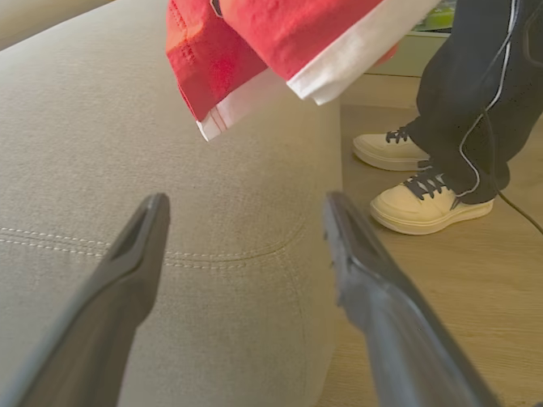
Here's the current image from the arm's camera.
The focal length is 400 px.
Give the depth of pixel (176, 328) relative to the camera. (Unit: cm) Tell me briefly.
Relative to the camera, pixel (176, 328) sits at a depth of 30.9 cm.
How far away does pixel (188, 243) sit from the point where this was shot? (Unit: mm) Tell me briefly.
From where the picture was taken, pixel (188, 243) is about 303 mm away.
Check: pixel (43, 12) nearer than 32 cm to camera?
nope
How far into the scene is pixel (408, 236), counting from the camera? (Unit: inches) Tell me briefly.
The z-distance from the camera to pixel (408, 236) is 33.7 in.
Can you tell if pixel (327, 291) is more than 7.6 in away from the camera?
yep
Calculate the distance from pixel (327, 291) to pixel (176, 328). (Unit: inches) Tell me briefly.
The direct distance between pixel (327, 291) and pixel (176, 328) works out to 5.1 in.
